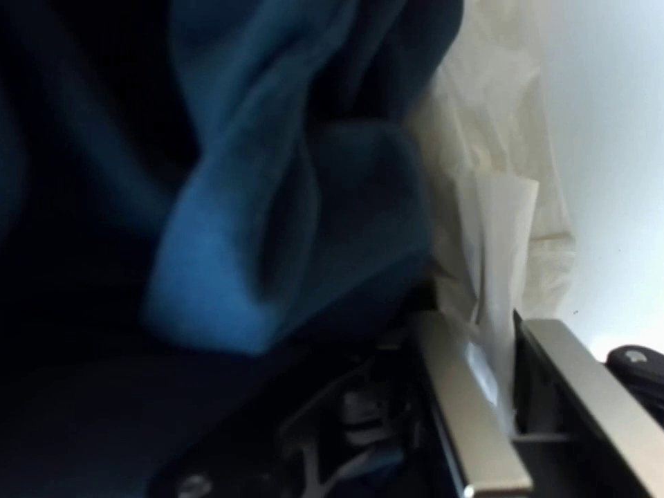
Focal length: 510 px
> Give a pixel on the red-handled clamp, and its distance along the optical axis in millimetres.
I can't spot any red-handled clamp.
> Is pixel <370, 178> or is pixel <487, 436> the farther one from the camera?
Farther: pixel <370, 178>
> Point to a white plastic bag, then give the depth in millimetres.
<502, 229>, 117 millimetres
